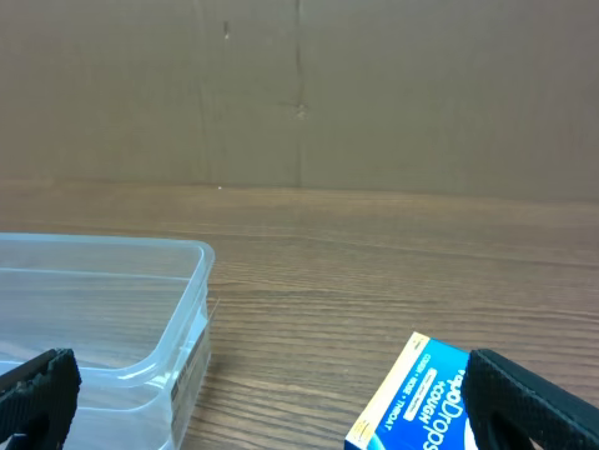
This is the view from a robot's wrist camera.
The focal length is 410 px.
I'd like the distance from the camera to pixel (55, 31).
A. 0.997m
B. 0.337m
C. 0.579m
D. 1.717m
C.

Estimate how far from the lens pixel (412, 375) is.
A. 0.282m
B. 0.076m
C. 0.182m
D. 0.118m
A.

Which is nearest the camera out of pixel (106, 148) and pixel (521, 41)?
A. pixel (106, 148)
B. pixel (521, 41)
B.

Need depth of pixel (100, 33) from the camera.
A. 0.573m
B. 2.688m
C. 5.822m
D. 1.241m
A.

What is the depth value of pixel (176, 135)?
A. 0.304m
B. 0.634m
C. 1.323m
D. 0.145m
B.

How far into the scene is pixel (360, 203), counting from the camera?
A. 0.336m
B. 0.108m
C. 0.191m
D. 0.593m
D.

